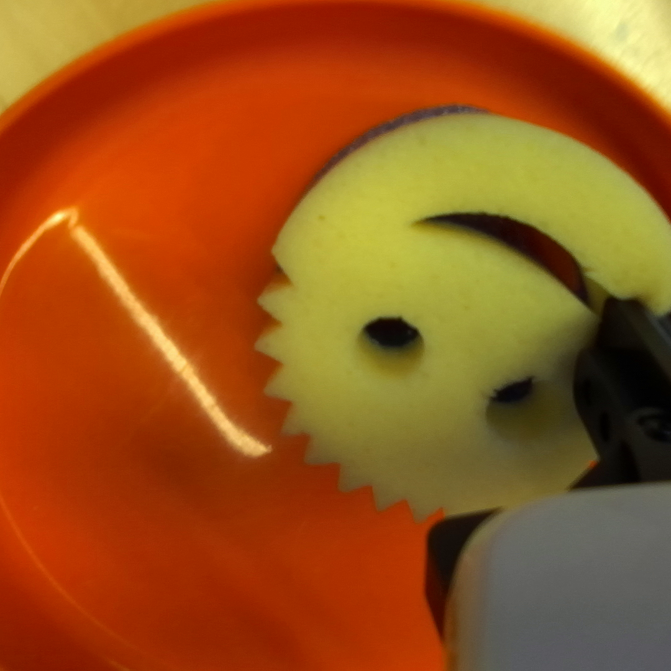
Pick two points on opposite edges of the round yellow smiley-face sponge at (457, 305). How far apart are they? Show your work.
Real span ~ 9.9 cm
Edges: (361, 487), (551, 130)
Apparent span = sqrt((551 - 361)**2 + (487 - 130)**2) = 404 px
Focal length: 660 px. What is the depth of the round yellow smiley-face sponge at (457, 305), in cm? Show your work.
Distance = focal length * real span / apparent span = 660 * 9.9 / 404 = 16.2 cm
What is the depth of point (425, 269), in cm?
14.6
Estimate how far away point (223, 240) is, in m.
0.181
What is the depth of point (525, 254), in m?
0.148
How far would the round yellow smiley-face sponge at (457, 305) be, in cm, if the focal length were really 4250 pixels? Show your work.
Distance = focal length * real span / apparent span = 4250 * 9.9 / 404 = 104.1 cm
